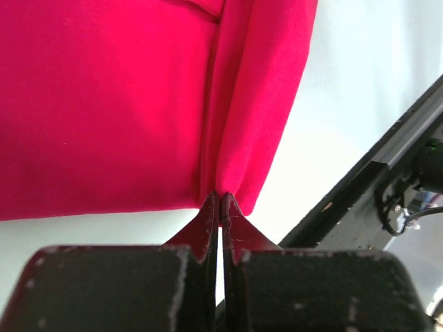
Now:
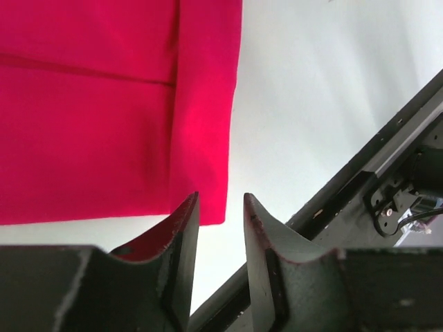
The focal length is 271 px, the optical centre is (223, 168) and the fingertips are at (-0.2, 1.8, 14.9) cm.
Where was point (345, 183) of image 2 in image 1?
[355, 174]
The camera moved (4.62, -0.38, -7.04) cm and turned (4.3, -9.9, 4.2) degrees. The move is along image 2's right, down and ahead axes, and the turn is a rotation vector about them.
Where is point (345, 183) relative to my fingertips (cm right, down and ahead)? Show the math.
Match in image 1: (355, 174)
Lens distortion: small
Corrected for the turn = (355, 174) rotated by (-4.3, 9.9, -4.2) degrees = (420, 184)
Parallax in x = 420 − 345 = 75 px
Pixels from centre = 420 − 223 = 197 px
Depth = (focal length × move right − pixels from centre × move ahead) ÷ parallax = (271 × 4.62 − 197 × (-7.04)) ÷ 75 = (1252.02 − (-1386.88)) ÷ 75 = 2638.9 ÷ 75 = 35.2 cm
Right of the camera = (x − centre x) × depth ÷ focal length = (345 − 223) × 35.2 ÷ 271 = 15.8 cm
Down from the camera = (y − centre y) × depth ÷ focal length = (183 − 168) × 35.2 ÷ 271 = 1.9 cm
Offset = (right, down, depth) − fingertips = (15.8, 1.9, 35.2) − (-0.2, 1.8, 14.9) = (16.0, 0.1, 20.3) cm
Would closing now pinch that exact spot? no
